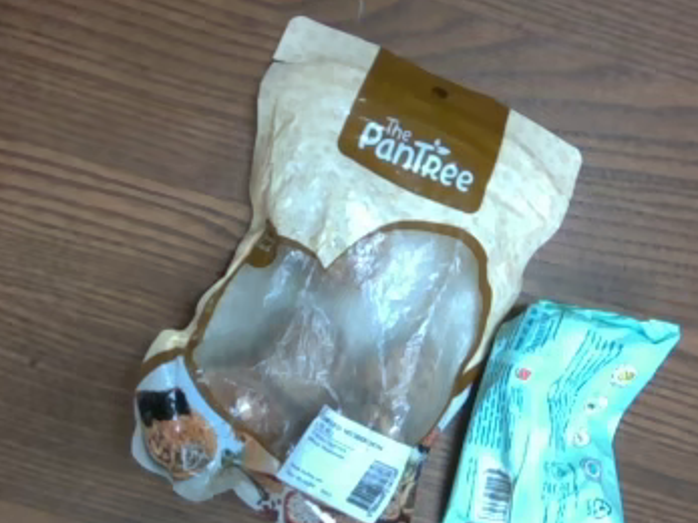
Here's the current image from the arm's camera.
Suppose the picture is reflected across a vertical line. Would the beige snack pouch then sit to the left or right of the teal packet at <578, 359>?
Right
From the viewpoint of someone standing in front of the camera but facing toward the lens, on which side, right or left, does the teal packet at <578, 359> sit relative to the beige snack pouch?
Left
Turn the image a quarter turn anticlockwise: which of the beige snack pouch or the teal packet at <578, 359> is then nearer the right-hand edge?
The teal packet
